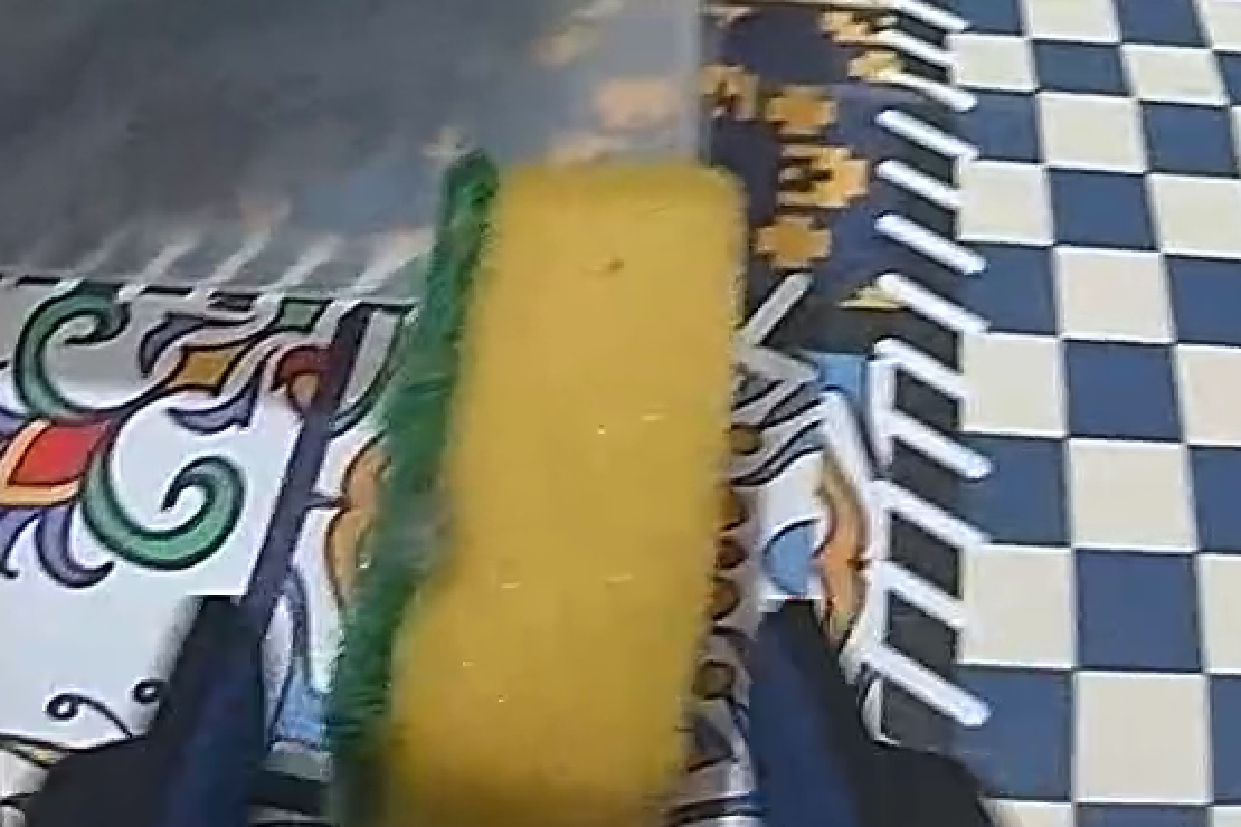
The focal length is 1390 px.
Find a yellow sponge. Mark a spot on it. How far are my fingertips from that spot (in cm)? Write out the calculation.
Where the fingertips would meet: pixel (505, 689), depth ≈ 12.9 cm
Yellow sponge: pixel (528, 615), depth ≈ 11.0 cm
Ahead = object depth - fingertip depth = 11.0 - 12.9 = -1.9 cm
Right of the fingertips ≈ 0.2 cm
Down from the fingertips ≈ -1.2 cm
Distance = sqrt(ahead^2 + right^2 + down^2) = sqrt((-1.9)^2 + 0.2^2 + (-1.2)^2) = 2.3 cm
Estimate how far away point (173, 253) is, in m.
0.175
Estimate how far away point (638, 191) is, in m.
0.133
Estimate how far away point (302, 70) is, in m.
0.144
